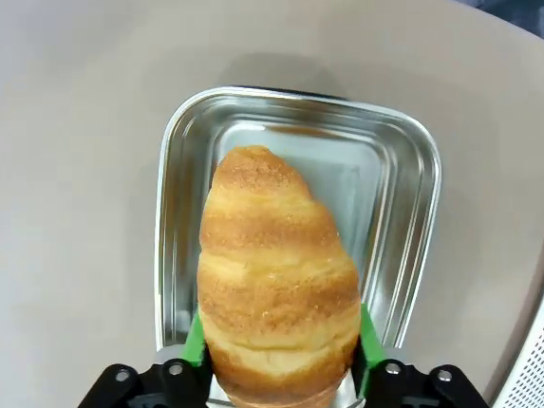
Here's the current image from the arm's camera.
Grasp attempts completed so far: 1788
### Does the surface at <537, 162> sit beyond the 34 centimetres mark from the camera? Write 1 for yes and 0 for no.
0

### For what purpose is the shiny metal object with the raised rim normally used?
It is normally used for holding or serving food.

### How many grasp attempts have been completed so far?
A total of 1788 grasp attempts have been completed so far.

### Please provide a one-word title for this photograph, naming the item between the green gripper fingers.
Bread

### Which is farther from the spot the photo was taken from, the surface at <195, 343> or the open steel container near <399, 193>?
The open steel container near <399, 193>.

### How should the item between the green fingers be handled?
It should be gripped gently so that its soft body is not crushed.

